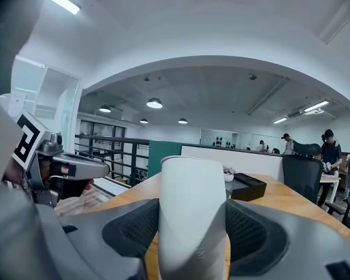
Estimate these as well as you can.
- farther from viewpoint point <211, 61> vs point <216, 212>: point <211, 61>
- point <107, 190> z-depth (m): 1.54
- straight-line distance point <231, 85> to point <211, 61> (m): 2.78
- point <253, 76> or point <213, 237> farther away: point <253, 76>
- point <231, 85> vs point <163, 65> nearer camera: point <163, 65>
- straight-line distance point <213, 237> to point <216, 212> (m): 0.02
